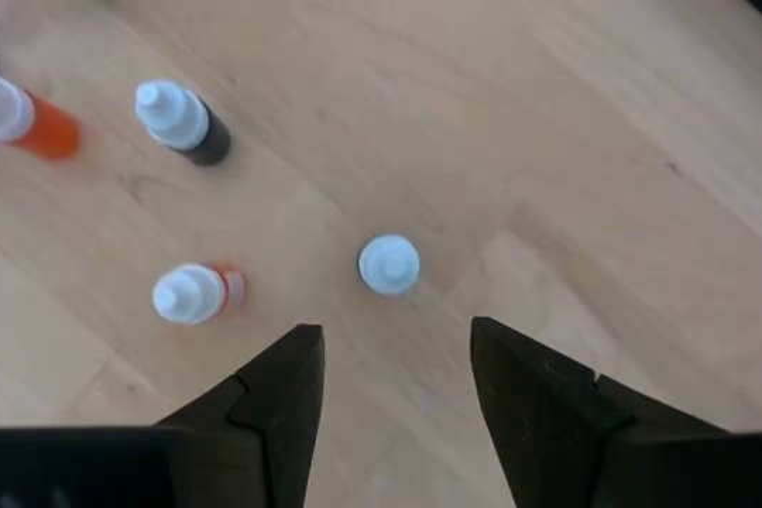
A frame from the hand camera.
If you walked around to the far side and faced the camera, would the white-capped bottle at 388,256 be on your right or left relative to the small bottle at 3,113?
a. left
b. right

a

Suppose a detector swapped the horizontal pixel positions of the small bottle at 3,113 and the white-capped bottle at 388,256, with x growing rightward. Would the x-value it gives the small bottle at 3,113 be too small or too large?
a. too small
b. too large

b

